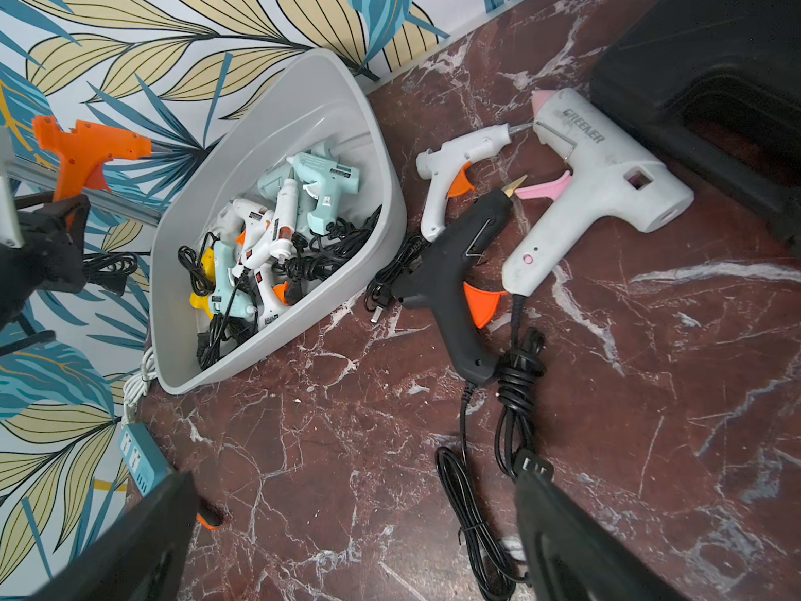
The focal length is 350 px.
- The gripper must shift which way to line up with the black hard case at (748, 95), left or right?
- Right, that's it.
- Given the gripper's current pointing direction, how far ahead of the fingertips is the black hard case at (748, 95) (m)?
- About 0.202 m.
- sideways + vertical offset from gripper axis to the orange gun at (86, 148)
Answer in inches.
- The sideways and vertical offset from the gripper's axis to the orange gun at (86, 148) is 11.4 in to the left and 2.0 in up.
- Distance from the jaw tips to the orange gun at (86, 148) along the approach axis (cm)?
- 33.4 cm or so.
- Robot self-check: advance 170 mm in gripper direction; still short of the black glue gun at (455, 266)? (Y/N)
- Y
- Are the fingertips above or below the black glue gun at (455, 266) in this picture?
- The fingertips appear below the black glue gun at (455, 266) in the picture.
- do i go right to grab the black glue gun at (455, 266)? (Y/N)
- Y
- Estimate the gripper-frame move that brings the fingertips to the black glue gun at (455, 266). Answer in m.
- Go 0.102 m to the right, 0.048 m down and 0.266 m forward.
